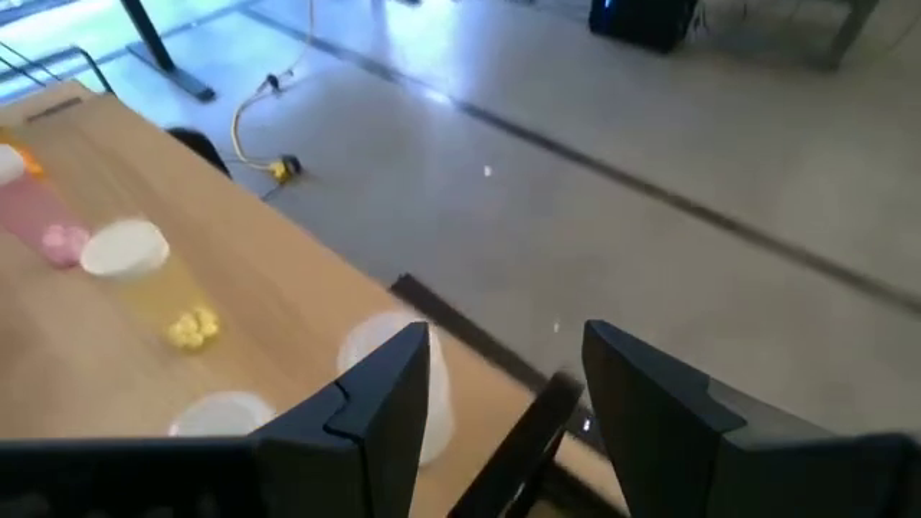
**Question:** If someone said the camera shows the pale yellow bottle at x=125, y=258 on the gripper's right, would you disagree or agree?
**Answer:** disagree

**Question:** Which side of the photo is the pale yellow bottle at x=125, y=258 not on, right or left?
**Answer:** right

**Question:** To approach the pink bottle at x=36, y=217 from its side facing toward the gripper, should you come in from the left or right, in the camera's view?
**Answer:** right

